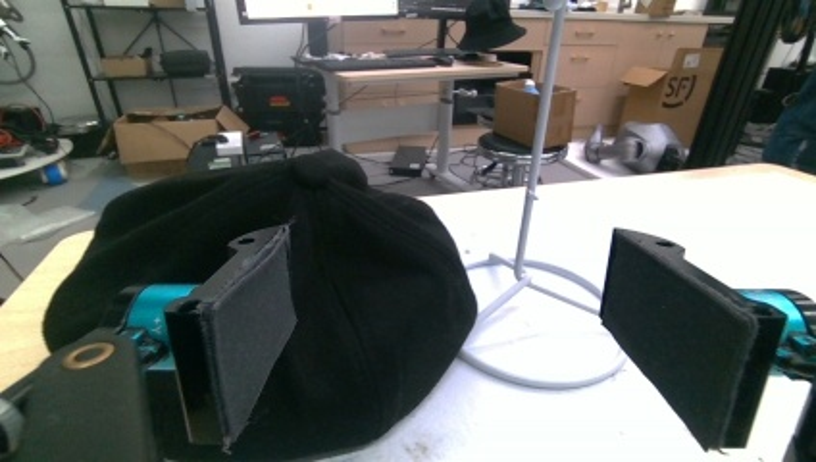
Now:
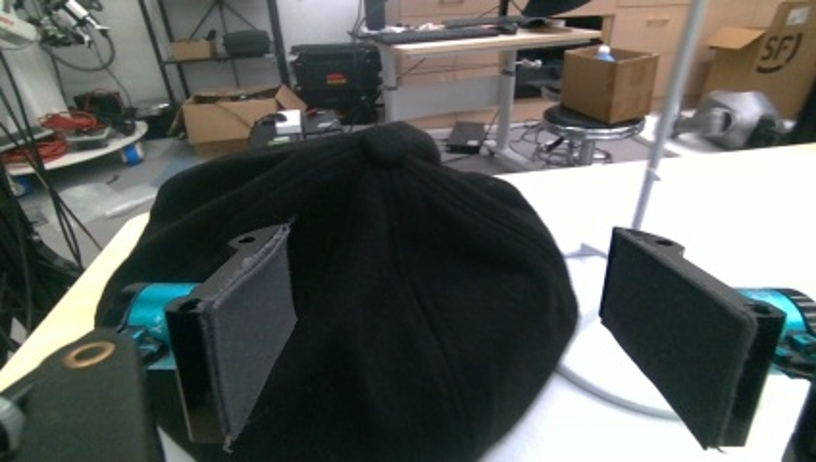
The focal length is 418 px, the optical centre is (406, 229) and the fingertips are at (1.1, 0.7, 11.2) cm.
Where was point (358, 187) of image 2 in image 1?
[288, 205]
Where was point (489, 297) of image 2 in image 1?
[397, 293]
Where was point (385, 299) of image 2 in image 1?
[310, 296]
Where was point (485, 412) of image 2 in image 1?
[392, 385]
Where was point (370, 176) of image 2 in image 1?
[298, 196]
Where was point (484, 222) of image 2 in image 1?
[394, 233]
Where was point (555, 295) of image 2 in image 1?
[452, 291]
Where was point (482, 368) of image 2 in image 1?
[389, 349]
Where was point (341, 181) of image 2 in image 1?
[274, 200]
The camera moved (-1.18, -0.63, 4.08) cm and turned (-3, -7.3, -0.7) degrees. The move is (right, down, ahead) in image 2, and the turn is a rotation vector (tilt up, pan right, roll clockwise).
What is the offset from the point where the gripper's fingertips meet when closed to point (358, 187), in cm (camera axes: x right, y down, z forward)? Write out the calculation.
Match in image 1: (288, 205)
Lens distortion: small
Corrected for the turn = (288, 205) rotated by (3, 7.3, 0.7) degrees = (344, 183)
Shift in x = 344 − 358 = -14 px
Pixels from centre = 344 − 406 = -62 px
Depth = (focal length × move right − pixels from centre × move ahead) / shift = (418 × (-1.18) − (-62) × 4.08) / (-14) = (-493.24 − (-252.96)) / (-14) = -240.28 / (-14) = 17.2 cm
Right of the camera = (x − centre x) × depth / focal length = (358 − 406) × 17.2 / 418 = -2.0 cm
Down from the camera = (y − centre y) × depth / focal length = (187 − 229) × 17.2 / 418 = -1.7 cm
Offset = (right, down, depth) − fingertips = (-2.0, -1.7, 17.2) − (1.1, 0.7, 11.2) = (-3.1, -2.4, 6.0) cm
Would closing now pinch that exact spot? no
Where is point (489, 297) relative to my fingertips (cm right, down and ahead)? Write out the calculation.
Match in image 1: (397, 293)
Lens distortion: small
Corrected for the turn = (397, 293) rotated by (3, 7.3, 0.7) degrees = (450, 271)
Shift in x = 450 − 489 = -39 px
Pixels from centre = 450 − 406 = 44 px
Depth = (focal length × move right − pixels from centre × move ahead) / shift = (418 × (-1.18) − 44 × 4.08) / (-39) = (-493.24 − 179.52) / (-39) = -672.76 / (-39) = 17.3 cm
Right of the camera = (x − centre x) × depth / focal length = (489 − 406) × 17.3 / 418 = 3.4 cm
Down from the camera = (y − centre y) × depth / focal length = (297 − 229) × 17.3 / 418 = 2.8 cm
Offset = (right, down, depth) − fingertips = (3.4, 2.8, 17.3) − (1.1, 0.7, 11.2) = (2.3, 2.1, 6.1) cm
Would closing now pinch that exact spot? no
